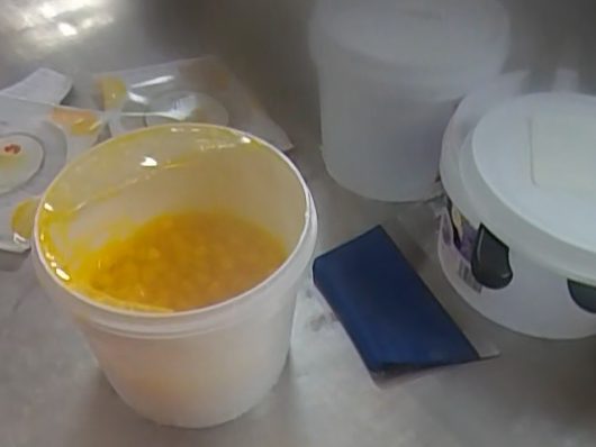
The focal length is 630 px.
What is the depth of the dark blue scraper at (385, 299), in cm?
61.0
